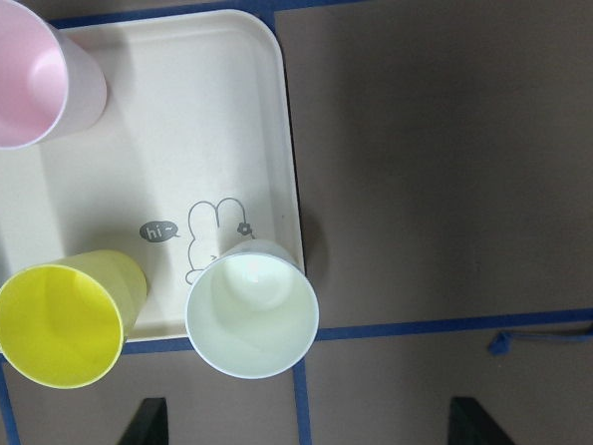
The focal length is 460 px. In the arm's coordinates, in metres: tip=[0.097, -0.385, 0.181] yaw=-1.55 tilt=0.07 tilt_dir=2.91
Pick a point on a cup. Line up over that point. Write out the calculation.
Cup: at (65, 314)
Going straight down, the gripper lands at: (301, 299)
Offset right in the image ≈ -0.161 m
Offset up in the image ≈ -0.018 m
Image right, in the arm's axes = (cos(yaw), sin(yaw)) = (cos(-1.55), sin(-1.55)) = (0.021, -1.000)
Image up, in the arm's axes = (-sin(yaw), cos(yaw)) = (1.000, 0.021)
Move = offset right × image right + offset up × image up = -0.161 × (0.021, -1.000) + (-0.018) × (1.000, 0.021) = (-0.021, 0.161) m
Goal = tip + move = (0.097, -0.385) + (-0.021, 0.161) = (0.076, -0.224) m
Length of the move = √((-0.021)² + 0.161²) = 0.162 m
Lined up before moving (within 0.02 m)? 0.162 ≥ 0.02, so no
